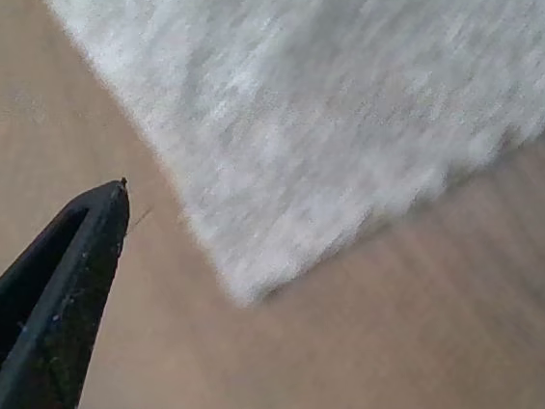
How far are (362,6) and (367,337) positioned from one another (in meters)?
0.088

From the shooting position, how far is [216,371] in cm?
23.4

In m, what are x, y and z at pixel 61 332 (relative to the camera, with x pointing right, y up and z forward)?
(-0.029, -0.018, 0.087)

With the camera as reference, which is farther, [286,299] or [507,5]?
[286,299]

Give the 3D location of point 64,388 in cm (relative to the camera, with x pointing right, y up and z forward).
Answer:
(-2.9, -2.6, 8.8)

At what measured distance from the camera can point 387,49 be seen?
130 mm

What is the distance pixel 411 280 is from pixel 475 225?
2.5 cm

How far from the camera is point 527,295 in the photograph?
131mm

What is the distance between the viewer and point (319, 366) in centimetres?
19.0

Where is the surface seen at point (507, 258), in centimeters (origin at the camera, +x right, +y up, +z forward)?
(5.1, -1.2, 13.1)

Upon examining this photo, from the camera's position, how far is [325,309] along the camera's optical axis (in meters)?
0.178

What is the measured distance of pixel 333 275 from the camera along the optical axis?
0.556 feet

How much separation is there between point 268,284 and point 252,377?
0.047m

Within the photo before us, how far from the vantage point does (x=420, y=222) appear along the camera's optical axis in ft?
0.468

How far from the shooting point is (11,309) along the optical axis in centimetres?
8.6

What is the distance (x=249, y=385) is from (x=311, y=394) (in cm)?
3.2

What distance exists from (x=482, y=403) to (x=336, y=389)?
0.051 meters

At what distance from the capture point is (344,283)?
0.551 feet

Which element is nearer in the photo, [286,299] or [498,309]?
[498,309]

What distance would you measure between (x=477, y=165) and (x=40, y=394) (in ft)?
0.301
